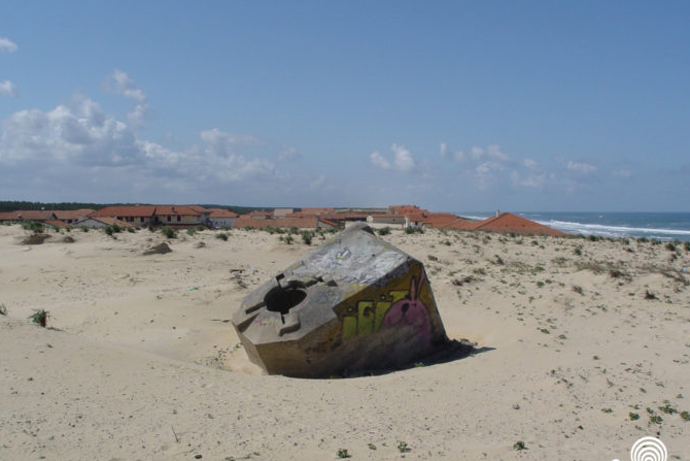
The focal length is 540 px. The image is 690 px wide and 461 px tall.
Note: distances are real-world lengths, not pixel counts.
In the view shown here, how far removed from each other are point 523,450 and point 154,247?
16342 millimetres

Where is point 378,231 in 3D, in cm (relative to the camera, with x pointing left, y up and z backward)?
(-161, -6, -2627)

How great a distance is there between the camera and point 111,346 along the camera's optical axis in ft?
26.2

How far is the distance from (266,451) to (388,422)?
157cm

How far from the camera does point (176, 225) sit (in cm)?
5604

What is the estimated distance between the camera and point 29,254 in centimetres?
1937

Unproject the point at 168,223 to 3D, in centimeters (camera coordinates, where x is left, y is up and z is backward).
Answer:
(1947, 77, -5985)

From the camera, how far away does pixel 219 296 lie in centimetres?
1457

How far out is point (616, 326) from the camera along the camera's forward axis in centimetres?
1104

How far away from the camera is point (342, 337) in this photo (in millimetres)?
8400

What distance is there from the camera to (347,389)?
7.20 m

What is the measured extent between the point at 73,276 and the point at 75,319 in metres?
4.82

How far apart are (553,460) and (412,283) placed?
4514 mm

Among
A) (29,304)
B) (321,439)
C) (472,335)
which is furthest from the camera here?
(29,304)

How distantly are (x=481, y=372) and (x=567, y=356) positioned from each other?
6.10 feet

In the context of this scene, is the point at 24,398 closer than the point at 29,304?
Yes

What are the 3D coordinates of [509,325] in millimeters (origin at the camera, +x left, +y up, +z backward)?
(-3433, -1985, -11355)

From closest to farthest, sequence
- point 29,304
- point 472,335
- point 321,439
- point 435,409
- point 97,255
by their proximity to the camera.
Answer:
point 321,439, point 435,409, point 472,335, point 29,304, point 97,255

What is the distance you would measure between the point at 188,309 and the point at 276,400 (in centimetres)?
731

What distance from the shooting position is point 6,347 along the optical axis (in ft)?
22.2

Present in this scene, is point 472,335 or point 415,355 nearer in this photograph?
point 415,355

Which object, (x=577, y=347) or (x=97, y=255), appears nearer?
(x=577, y=347)

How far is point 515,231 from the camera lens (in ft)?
108
